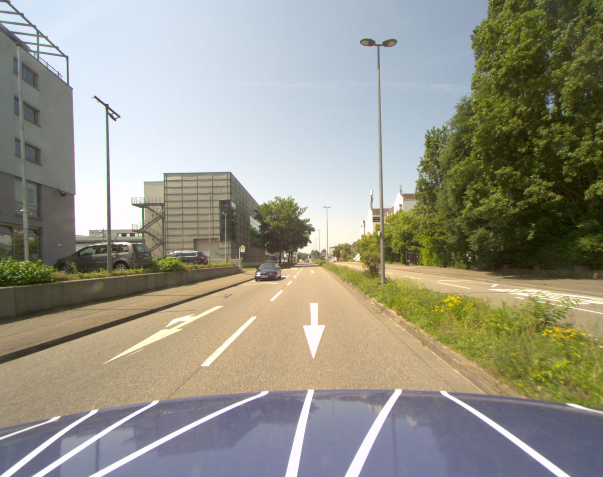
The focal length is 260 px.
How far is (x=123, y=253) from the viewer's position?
542 inches

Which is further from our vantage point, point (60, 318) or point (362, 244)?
point (362, 244)

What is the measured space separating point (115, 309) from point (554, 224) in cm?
2392

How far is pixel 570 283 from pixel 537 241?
517cm

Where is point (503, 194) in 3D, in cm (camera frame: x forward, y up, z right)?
(1540, 258, 1221)

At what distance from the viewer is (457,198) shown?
20.3 m

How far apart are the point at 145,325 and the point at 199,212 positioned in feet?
125

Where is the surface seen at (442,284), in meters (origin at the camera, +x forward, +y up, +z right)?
(15.24, -2.79, 8.58)

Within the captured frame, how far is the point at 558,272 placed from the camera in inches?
640

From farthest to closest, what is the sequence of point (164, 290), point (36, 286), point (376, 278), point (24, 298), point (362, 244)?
point (362, 244), point (164, 290), point (376, 278), point (36, 286), point (24, 298)

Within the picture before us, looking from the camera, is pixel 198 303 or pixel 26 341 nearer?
pixel 26 341

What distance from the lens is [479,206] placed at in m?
16.2

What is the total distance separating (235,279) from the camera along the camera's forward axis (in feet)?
70.5

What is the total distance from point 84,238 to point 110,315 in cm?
5649

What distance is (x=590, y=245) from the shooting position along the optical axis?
1373 cm

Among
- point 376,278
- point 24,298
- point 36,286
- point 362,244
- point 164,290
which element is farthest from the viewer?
point 362,244

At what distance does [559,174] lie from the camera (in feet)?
51.6

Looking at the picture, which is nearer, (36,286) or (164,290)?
(36,286)

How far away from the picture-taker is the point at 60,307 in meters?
8.28

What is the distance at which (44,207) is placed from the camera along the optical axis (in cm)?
2139

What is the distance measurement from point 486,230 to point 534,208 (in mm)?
4091

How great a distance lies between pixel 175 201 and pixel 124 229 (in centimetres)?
4763

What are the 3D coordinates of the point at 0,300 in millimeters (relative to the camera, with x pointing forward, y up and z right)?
(6766, -1608, -7641)
